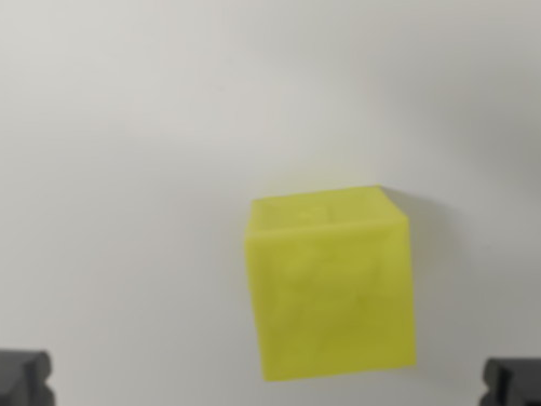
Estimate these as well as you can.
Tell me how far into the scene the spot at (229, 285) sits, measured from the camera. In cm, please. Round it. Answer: 24 cm or so.
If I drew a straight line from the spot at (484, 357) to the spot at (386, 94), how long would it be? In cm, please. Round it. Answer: 12 cm or so.
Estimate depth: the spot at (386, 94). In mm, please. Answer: It's 216 mm away.
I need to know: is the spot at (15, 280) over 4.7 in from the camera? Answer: Yep.
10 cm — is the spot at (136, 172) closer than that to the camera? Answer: Nope.
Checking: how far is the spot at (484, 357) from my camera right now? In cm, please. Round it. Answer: About 24 cm from the camera.
